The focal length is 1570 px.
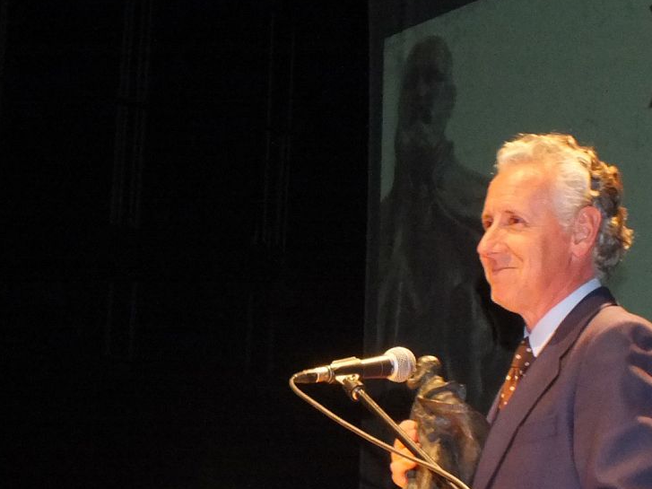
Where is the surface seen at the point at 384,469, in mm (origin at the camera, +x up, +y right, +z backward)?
(-699, 181, -4880)

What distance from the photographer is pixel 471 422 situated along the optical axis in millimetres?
2181

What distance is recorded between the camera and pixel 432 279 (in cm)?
508

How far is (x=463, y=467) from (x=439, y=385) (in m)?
0.12

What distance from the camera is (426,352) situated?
503 cm

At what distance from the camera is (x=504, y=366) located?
4864 mm

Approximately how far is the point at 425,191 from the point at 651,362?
3.04m

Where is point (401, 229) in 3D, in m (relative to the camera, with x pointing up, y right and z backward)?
(0.05, 0.25, -5.19)

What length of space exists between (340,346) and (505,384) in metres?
4.30

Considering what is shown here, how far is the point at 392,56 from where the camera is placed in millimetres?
5298

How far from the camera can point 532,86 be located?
482 centimetres

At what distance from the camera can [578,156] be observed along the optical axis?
2.43 m

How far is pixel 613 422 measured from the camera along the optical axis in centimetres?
204

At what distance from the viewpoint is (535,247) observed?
2.35 m

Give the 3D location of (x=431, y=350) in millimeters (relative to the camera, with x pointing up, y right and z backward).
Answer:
(-338, 337, -5036)

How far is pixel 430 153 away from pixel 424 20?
0.46m

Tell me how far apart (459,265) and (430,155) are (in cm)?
38
